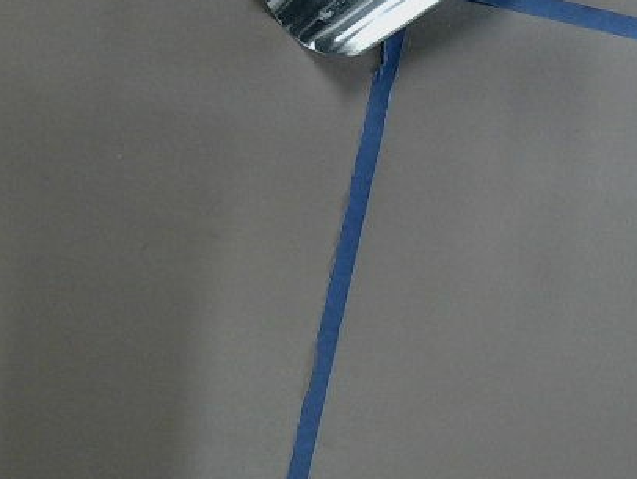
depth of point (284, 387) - 14 inches.
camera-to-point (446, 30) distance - 13 inches.
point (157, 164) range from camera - 13 inches.
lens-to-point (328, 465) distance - 14 inches.
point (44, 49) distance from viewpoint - 13 inches.
